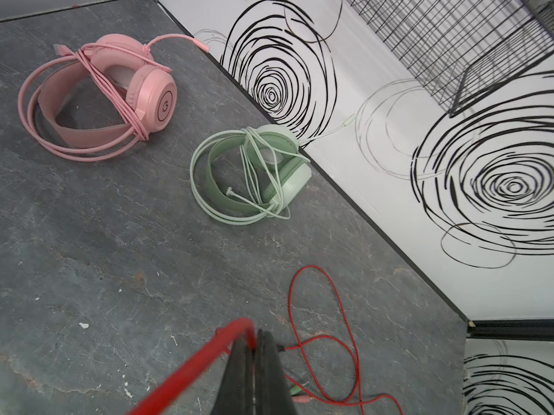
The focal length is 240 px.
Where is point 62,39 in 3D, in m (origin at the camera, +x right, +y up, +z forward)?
(-0.408, 0.299, 0.410)

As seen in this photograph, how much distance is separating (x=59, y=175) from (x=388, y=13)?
57.6 cm

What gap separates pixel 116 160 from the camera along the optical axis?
1.240 feet

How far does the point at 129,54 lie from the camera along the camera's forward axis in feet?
1.175

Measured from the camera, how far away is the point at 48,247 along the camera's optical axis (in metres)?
0.292

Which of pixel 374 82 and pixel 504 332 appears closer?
pixel 374 82

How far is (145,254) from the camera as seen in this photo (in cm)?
34.9

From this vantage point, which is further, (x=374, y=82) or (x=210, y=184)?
(x=374, y=82)

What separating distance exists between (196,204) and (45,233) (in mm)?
216

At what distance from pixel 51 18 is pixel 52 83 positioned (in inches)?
8.10

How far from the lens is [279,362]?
7.5cm

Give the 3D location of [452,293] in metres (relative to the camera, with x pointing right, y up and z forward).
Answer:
(0.440, -0.206, 0.666)

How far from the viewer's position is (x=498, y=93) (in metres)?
0.414

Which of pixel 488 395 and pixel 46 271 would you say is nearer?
pixel 46 271

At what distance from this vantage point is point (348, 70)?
0.500 meters

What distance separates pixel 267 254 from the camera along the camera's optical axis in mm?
453

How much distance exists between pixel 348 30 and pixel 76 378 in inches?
25.79
